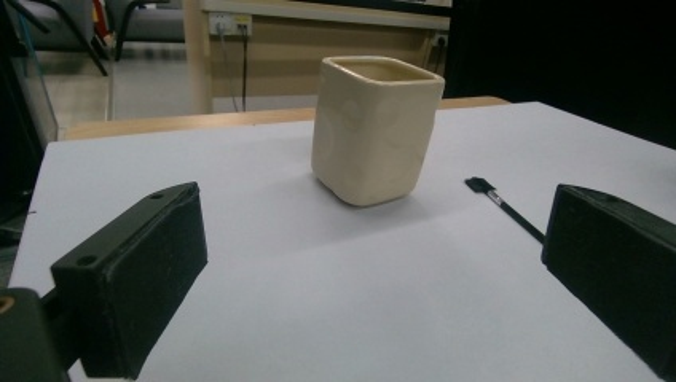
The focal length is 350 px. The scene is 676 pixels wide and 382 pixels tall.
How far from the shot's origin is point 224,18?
1403 millimetres

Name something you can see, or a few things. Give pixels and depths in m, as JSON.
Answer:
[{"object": "brush", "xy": [503, 204], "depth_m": 0.332}, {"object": "cup", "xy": [375, 126], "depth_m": 0.250}]

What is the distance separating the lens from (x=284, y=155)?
0.37 m

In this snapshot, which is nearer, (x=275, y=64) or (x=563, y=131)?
(x=563, y=131)

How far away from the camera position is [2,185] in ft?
3.90

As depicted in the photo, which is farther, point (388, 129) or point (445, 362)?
point (388, 129)

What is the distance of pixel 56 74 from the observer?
264.3 centimetres

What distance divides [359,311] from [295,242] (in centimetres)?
7.2

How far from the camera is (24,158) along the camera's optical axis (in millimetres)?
1180

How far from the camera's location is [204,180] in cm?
30.9

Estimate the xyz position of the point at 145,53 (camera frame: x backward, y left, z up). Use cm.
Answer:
(-347.6, 194.6, 139.8)

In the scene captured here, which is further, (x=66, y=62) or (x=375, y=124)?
(x=66, y=62)

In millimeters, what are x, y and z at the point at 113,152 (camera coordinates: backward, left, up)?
(-336, 219, 38)

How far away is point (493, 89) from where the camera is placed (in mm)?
1334

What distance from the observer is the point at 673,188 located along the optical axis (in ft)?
1.36

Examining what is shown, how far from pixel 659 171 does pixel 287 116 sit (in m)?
0.51

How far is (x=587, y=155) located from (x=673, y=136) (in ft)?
1.60

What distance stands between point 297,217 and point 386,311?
107mm
